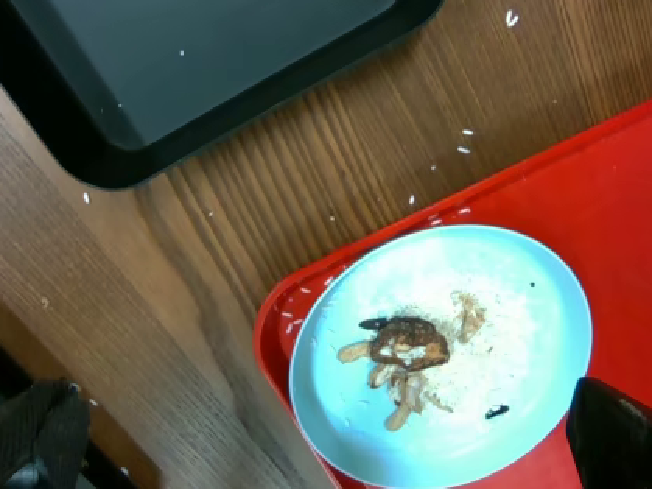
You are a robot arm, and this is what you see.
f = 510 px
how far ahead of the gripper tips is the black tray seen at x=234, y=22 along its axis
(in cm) 18.9 cm.
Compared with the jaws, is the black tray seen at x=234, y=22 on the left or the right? That's left.
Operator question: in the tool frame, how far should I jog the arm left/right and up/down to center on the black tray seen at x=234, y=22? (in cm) The gripper should go 4.5 cm left and 5.3 cm up.
